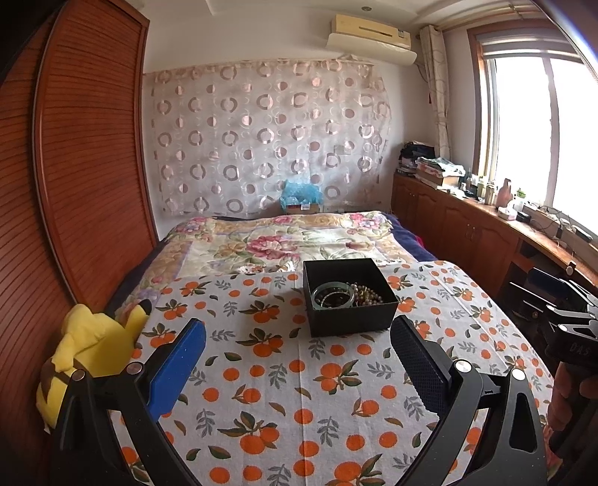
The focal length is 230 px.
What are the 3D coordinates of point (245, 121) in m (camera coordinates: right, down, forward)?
(-0.469, -1.169, 1.749)

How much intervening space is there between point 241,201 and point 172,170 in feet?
2.48

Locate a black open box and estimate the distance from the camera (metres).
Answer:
(351, 318), 0.308 metres

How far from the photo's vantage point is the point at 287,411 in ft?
0.72

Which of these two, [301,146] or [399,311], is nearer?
[399,311]

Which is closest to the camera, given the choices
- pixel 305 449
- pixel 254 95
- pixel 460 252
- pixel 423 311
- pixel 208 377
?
pixel 305 449

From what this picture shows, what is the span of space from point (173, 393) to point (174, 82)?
7.782 ft

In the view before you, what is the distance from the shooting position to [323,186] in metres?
2.15

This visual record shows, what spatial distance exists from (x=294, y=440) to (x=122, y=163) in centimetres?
121.7

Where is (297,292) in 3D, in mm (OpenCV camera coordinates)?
(-2, 69, 419)

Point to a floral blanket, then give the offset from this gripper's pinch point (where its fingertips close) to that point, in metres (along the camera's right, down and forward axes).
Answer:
(284,239), offset (-0.077, -0.115, 1.140)

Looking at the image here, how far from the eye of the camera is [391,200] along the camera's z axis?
2.28 m

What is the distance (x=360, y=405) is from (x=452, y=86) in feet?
8.25

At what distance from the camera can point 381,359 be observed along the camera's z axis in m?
0.28

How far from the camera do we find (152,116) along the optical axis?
5.030 ft

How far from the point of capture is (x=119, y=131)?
2.336 feet

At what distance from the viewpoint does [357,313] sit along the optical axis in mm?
304

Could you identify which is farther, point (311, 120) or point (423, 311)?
point (311, 120)

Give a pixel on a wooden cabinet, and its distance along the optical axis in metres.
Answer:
(467, 224), 1.270 metres

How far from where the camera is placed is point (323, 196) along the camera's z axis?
7.172 feet

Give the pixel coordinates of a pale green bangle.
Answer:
(333,294)

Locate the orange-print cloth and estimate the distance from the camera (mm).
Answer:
(284,404), 230 mm

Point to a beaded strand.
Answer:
(368,294)
